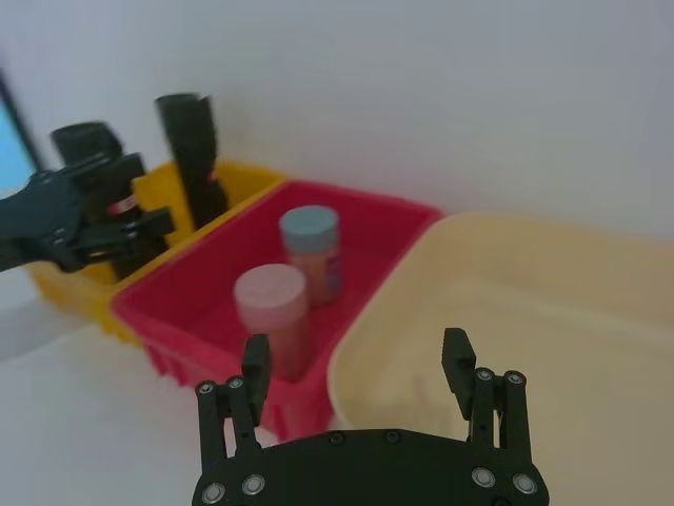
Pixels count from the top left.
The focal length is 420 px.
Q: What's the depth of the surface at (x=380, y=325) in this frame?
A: 29.0cm.
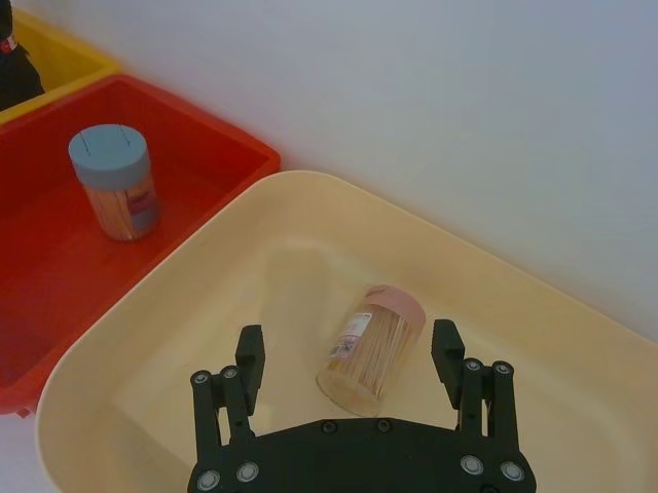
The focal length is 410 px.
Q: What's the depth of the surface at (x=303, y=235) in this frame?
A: 34.8cm.
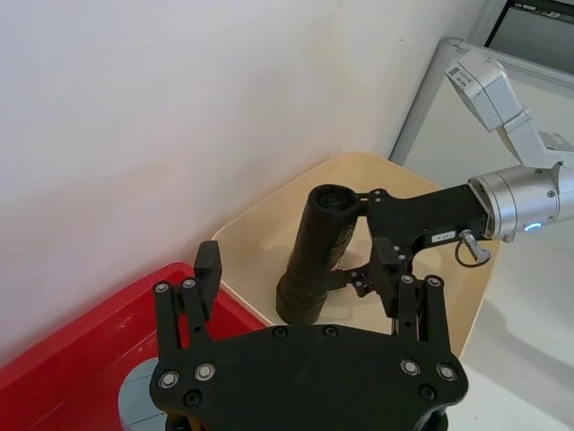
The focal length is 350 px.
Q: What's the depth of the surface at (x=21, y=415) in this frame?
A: 24.5cm.
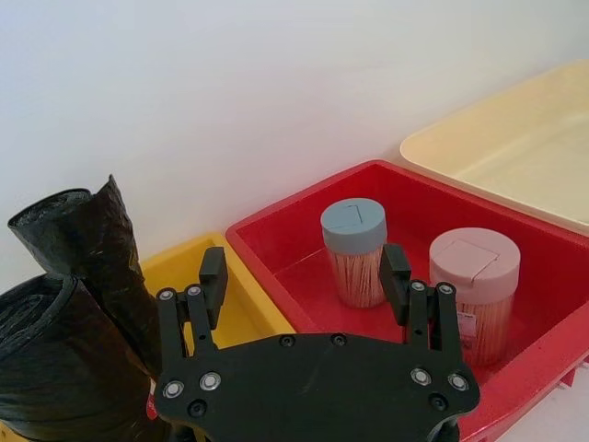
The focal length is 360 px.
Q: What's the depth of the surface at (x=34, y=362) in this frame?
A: 12.2cm.
